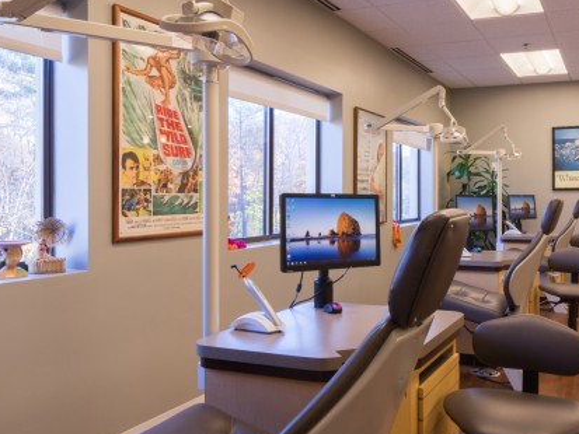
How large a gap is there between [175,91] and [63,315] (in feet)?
3.92

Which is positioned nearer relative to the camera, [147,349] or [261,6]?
[147,349]

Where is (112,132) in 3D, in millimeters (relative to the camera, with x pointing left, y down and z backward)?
(769, -391, -2716)

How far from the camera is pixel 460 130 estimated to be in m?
3.91

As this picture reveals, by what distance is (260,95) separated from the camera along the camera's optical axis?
3.89 m

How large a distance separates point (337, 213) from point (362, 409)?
136 cm

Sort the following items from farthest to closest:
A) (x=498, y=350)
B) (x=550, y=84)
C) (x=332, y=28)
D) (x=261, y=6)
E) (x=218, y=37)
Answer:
(x=550, y=84) → (x=332, y=28) → (x=261, y=6) → (x=498, y=350) → (x=218, y=37)

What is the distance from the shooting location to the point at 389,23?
466 cm

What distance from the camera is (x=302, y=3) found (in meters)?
4.12

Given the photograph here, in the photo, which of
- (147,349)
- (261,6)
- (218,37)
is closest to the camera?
(218,37)

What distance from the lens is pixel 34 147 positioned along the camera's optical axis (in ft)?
8.91

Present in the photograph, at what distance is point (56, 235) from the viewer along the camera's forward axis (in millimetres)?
2639

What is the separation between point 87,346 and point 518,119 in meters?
6.13

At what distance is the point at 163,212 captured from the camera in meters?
2.98

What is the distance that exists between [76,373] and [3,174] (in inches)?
34.6

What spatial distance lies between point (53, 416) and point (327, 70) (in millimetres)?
3005

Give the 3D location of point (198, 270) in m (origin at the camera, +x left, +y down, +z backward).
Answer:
(0.46, 0.28, -3.23)

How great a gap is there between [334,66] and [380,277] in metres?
2.02

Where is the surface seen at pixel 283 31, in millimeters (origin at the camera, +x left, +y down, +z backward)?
(26, -1298, -3919)

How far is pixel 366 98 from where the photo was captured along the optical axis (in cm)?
517

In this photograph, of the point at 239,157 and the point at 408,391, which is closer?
the point at 408,391

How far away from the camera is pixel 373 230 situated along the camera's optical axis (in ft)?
7.78

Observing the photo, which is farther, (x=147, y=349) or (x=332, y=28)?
(x=332, y=28)
